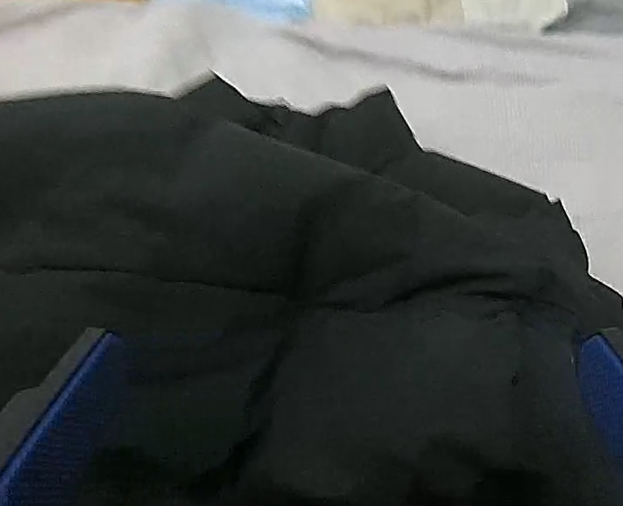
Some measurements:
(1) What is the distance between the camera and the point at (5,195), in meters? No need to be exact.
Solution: Around 0.25m.
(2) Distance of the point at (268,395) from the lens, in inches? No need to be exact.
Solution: Looks like 9in.
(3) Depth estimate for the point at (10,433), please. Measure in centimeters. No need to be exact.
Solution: 8cm from the camera.
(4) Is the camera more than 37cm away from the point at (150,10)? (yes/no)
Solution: yes
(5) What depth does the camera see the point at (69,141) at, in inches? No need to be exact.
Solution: 10in, roughly.
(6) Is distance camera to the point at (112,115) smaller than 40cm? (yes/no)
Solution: yes
